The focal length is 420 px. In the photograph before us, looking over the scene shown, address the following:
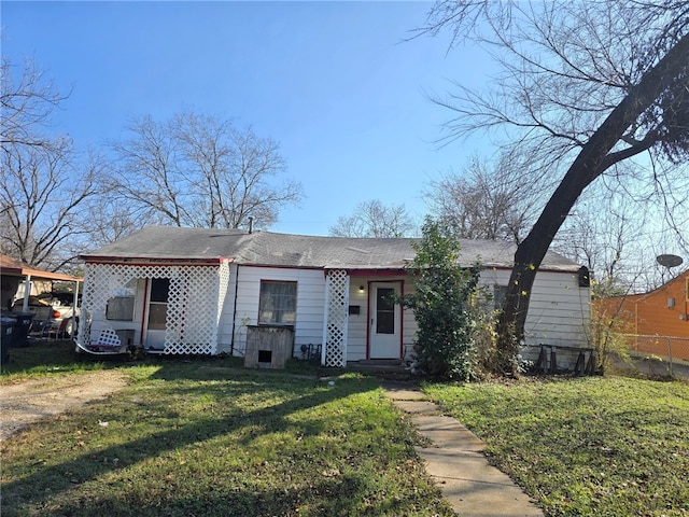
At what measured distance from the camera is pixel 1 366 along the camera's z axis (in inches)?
343

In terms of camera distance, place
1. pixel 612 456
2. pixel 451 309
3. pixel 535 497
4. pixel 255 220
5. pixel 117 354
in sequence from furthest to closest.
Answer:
1. pixel 255 220
2. pixel 117 354
3. pixel 451 309
4. pixel 612 456
5. pixel 535 497

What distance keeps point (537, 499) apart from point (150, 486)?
3.12 meters

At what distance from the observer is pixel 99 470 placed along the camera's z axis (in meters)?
3.71

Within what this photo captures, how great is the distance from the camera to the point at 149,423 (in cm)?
510

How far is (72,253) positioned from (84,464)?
28196mm

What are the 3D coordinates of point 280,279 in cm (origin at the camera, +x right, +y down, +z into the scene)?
(-171, 56, 1127)

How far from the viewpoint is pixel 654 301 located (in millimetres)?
17188

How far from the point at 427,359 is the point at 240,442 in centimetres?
489

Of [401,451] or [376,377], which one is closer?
[401,451]

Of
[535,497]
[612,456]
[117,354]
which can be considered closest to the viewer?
[535,497]

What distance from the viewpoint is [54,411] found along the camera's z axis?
5.66 m

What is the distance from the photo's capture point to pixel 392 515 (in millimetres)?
3086

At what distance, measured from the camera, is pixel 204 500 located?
3221 mm

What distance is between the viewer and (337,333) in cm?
1023

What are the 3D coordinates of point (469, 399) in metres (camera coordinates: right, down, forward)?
(2.01, 2.25, 6.77)

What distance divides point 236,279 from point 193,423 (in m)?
6.29

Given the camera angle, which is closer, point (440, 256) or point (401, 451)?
point (401, 451)

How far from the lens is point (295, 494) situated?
3346 millimetres

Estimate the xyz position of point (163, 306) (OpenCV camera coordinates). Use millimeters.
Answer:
(-4792, 1266, 11156)

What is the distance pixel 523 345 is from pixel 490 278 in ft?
7.27

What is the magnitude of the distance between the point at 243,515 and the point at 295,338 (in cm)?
805

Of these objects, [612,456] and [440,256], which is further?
[440,256]
